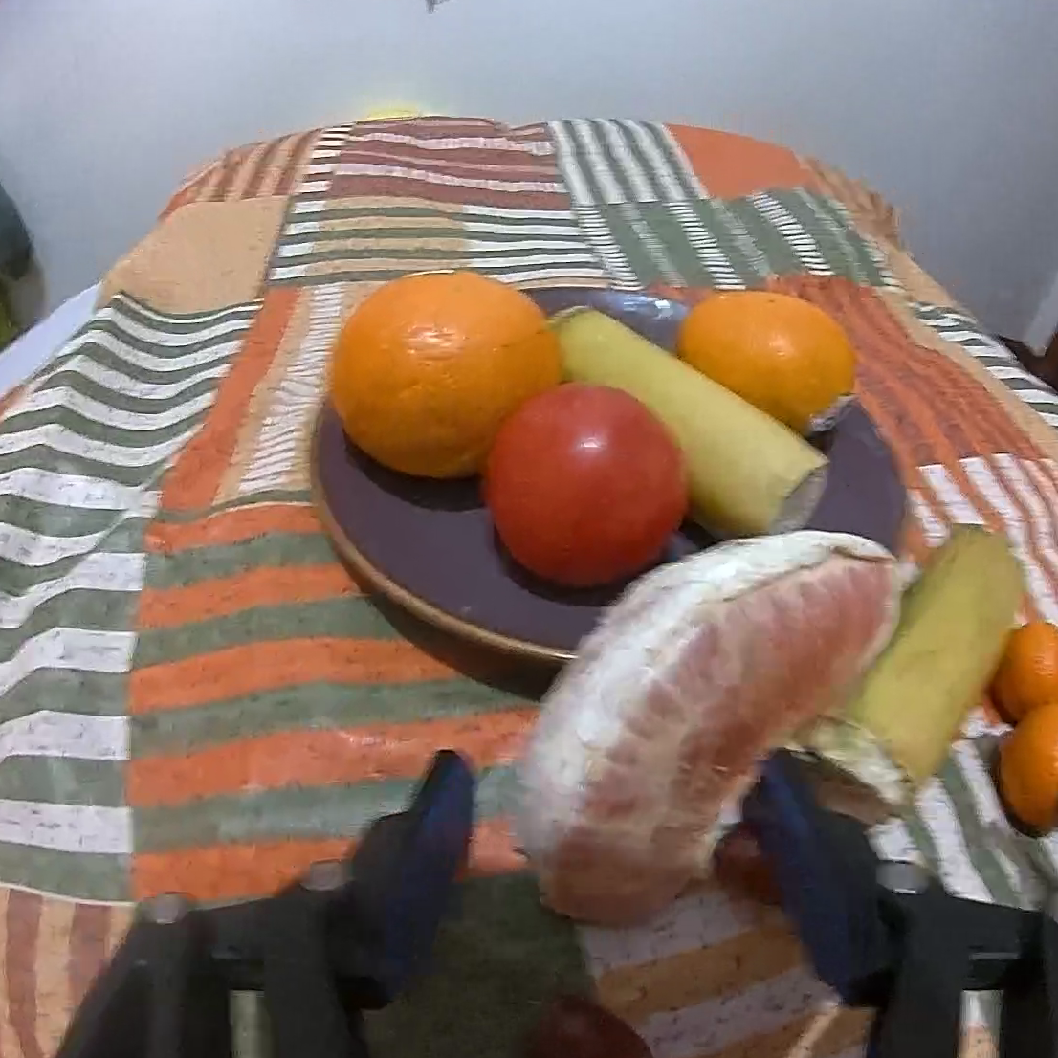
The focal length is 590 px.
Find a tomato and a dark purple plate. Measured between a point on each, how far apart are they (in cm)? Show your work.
Tomato: pixel (581, 476), depth ≈ 12.1 cm
Dark purple plate: pixel (422, 541), depth ≈ 14.2 cm
Gap in the image plane ≈ 4.3 cm
Depth gap = 14.2 - 12.1 = 2.1 cm
Straight-line distance = sqrt(gap in the image plane^2 + depth gap^2) = sqrt(4.3^2 + 2.1^2) = 4.8 cm
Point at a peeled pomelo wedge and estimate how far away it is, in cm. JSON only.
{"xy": [740, 640], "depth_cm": 9.9}
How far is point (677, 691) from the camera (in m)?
0.10
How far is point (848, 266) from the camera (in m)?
0.33
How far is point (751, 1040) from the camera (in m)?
0.10
